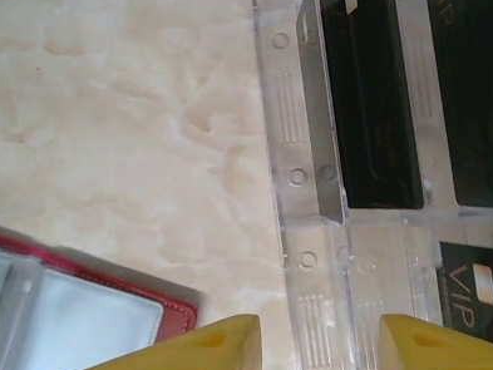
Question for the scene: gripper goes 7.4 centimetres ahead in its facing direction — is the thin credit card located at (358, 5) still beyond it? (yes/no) yes
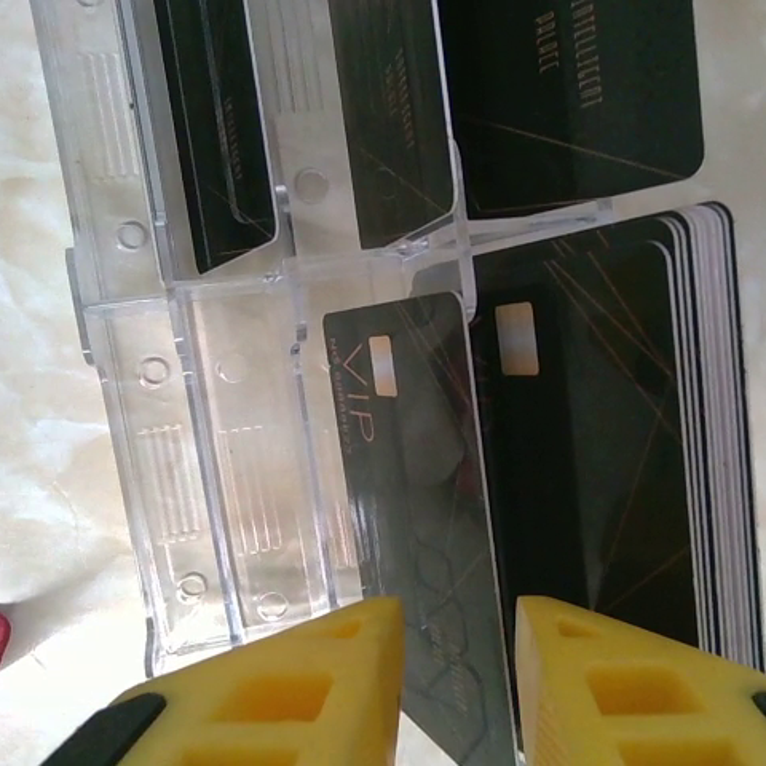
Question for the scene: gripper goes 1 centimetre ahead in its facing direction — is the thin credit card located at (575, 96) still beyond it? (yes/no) yes
